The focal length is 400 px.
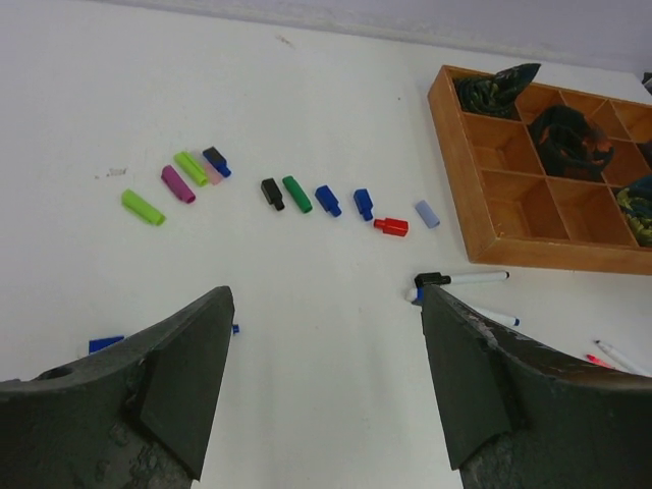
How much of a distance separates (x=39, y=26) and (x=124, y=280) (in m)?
0.33

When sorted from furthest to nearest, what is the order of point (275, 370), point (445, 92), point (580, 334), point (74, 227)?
point (445, 92) → point (580, 334) → point (74, 227) → point (275, 370)

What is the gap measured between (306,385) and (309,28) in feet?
1.57

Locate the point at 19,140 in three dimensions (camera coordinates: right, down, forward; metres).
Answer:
(-0.284, -0.094, 0.358)

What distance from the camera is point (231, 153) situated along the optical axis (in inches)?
16.07

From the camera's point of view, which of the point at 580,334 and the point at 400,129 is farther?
the point at 400,129

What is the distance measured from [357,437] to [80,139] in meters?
0.36

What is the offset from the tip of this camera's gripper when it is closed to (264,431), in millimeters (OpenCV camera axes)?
(-46, 115, 134)

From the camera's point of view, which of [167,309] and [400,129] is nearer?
[167,309]

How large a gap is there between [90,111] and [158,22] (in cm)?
17.0

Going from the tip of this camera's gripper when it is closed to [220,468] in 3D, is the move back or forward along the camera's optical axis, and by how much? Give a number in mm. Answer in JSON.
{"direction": "forward", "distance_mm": 117}

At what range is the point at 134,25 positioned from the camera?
47.0 centimetres

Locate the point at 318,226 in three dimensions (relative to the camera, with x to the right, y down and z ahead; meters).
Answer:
(-0.013, -0.017, 0.386)

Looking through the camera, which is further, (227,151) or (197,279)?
(227,151)

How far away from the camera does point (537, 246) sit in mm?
382

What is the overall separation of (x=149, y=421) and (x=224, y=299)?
6.0 centimetres

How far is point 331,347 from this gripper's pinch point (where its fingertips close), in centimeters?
19.0

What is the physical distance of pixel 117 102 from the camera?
0.41m

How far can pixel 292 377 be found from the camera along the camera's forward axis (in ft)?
1.01

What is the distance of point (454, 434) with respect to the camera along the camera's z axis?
4.33 inches

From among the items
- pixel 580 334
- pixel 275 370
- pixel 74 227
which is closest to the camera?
pixel 275 370

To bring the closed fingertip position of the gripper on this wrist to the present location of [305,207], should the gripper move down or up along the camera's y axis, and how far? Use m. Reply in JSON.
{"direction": "up", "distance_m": 0.054}

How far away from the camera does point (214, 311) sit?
0.12 metres

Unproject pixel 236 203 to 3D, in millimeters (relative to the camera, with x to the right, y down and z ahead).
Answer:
(-91, -38, 378)

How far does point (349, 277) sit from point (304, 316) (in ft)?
0.19

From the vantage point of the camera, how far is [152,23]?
0.48m

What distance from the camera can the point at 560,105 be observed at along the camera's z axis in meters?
0.46
